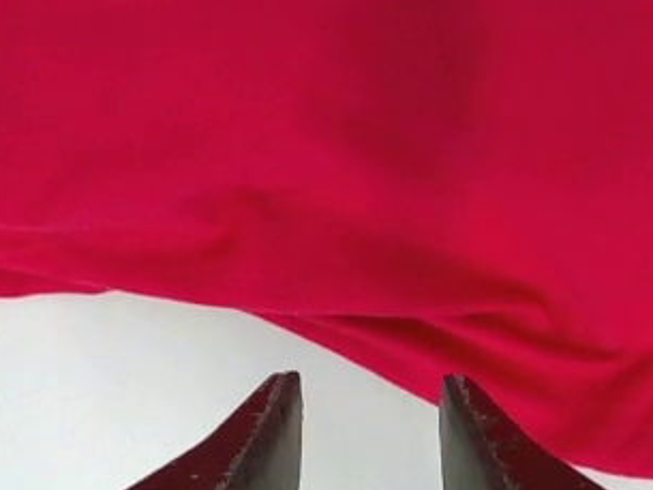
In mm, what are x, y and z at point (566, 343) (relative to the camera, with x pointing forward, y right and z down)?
(226, 66, 27)

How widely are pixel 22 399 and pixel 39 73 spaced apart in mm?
135

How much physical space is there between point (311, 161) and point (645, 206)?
0.08 metres

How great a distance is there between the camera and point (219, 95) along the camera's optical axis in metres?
0.20

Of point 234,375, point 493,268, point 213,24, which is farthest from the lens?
point 234,375

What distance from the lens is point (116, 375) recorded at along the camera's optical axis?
283mm

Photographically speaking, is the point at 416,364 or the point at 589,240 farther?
the point at 416,364

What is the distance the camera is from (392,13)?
0.20m

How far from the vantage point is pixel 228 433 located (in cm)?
11.0

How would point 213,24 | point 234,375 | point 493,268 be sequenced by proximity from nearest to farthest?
point 213,24 < point 493,268 < point 234,375

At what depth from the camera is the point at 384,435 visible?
0.27m

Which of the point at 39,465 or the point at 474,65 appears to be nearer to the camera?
the point at 474,65

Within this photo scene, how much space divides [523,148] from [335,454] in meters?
0.12

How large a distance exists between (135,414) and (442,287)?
0.12m

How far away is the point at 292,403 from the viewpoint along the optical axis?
12.7 centimetres

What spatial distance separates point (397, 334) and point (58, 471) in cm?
14.4

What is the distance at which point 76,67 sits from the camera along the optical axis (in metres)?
0.20

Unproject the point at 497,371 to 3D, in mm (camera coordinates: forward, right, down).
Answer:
(234, 49, 36)

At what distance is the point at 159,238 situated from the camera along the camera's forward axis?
22.5 centimetres

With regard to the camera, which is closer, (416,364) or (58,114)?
(58,114)

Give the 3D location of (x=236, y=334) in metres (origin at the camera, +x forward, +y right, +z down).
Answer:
(0.268, -0.028, 0.029)

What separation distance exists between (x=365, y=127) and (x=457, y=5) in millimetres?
35

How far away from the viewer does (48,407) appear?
0.29m
